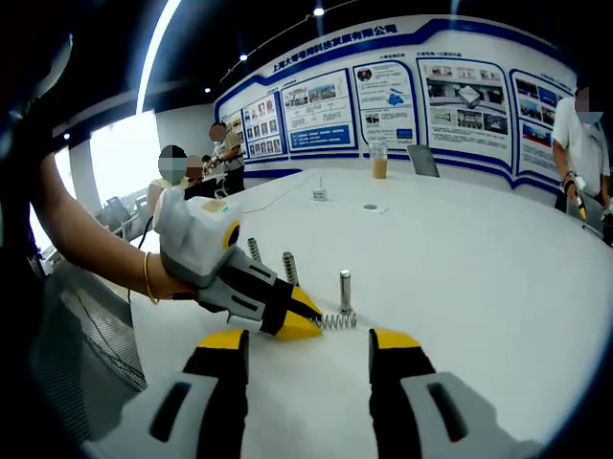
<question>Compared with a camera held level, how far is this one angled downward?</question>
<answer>Approximately 24°</answer>
